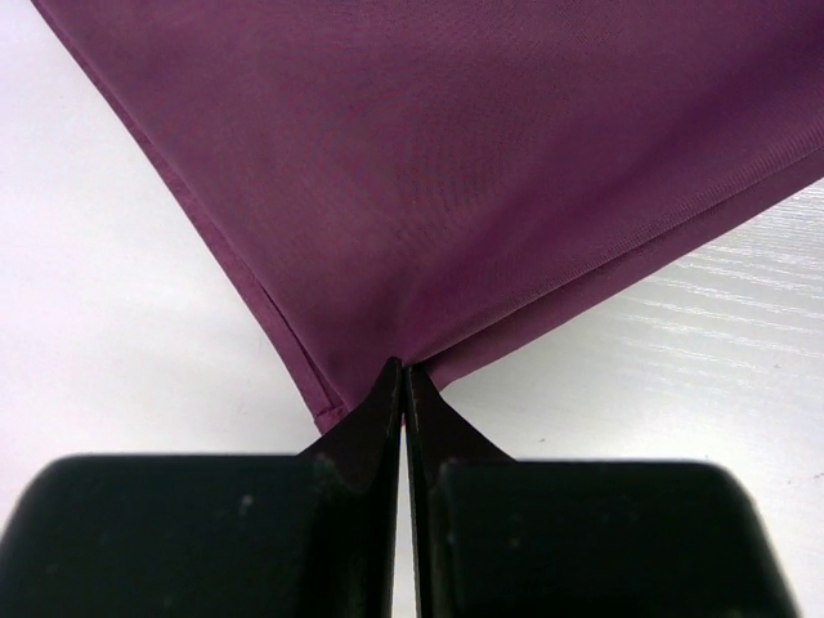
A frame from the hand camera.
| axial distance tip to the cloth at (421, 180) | 1.6 in |
